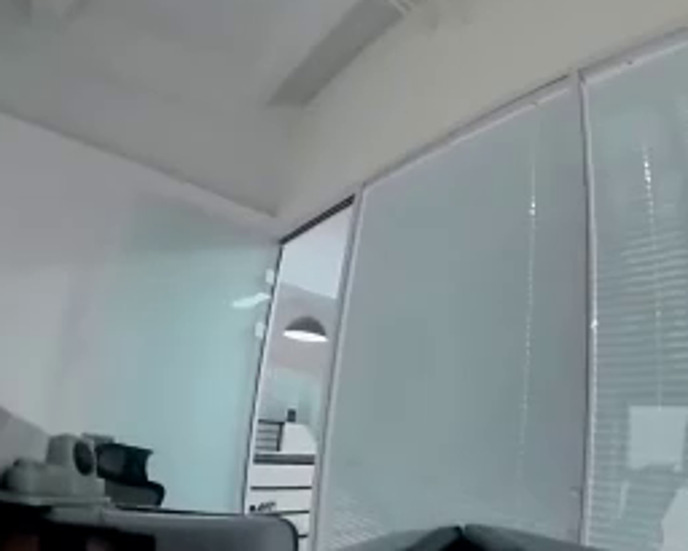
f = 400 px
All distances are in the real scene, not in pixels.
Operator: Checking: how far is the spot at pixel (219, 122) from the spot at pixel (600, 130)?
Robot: Measured point to point, the spot at pixel (219, 122) and the spot at pixel (600, 130) are 2.5 m apart.
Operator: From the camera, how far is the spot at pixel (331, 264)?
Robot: The spot at pixel (331, 264) appears at a camera distance of 2.4 m.
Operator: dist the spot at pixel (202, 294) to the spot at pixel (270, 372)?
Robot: The 3D distance between the spot at pixel (202, 294) and the spot at pixel (270, 372) comes to 0.6 m.
